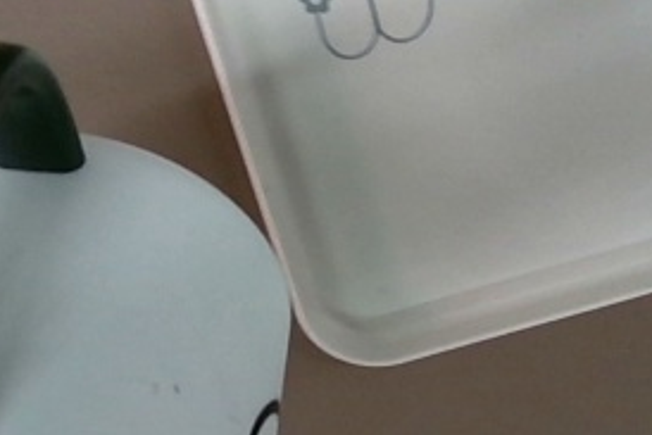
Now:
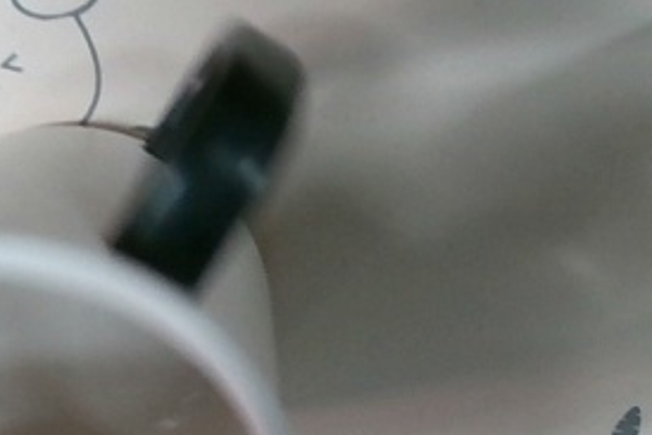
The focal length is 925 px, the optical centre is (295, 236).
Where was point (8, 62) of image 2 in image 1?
out of view
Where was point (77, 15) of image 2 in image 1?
out of view
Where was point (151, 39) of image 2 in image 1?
out of view
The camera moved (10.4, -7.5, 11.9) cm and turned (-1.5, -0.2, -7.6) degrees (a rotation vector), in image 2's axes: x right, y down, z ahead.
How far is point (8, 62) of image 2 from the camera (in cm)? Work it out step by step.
Same point in image 1: out of view, so can't triangulate
Depth by eye ≈ 19.9 cm
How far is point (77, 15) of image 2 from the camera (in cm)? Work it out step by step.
Same point in image 1: out of view, so can't triangulate
Depth by eye ≈ 19.5 cm
